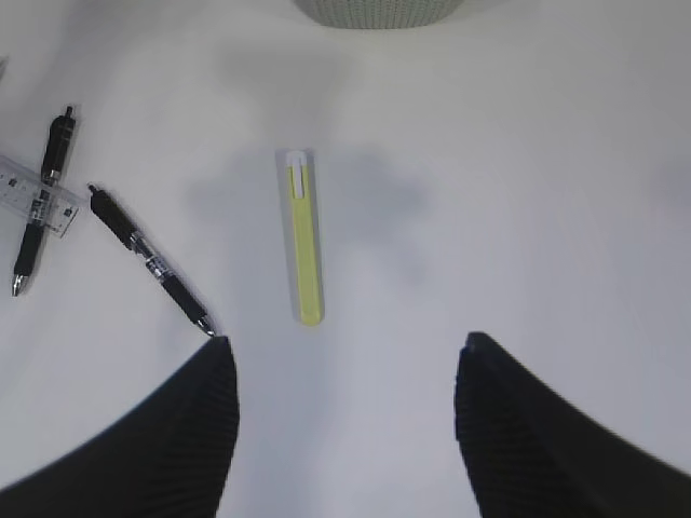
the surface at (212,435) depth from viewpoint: 10.0 cm.
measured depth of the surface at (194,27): 42.0 cm.
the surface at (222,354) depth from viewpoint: 10.6 cm.
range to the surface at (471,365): 10.5 cm.
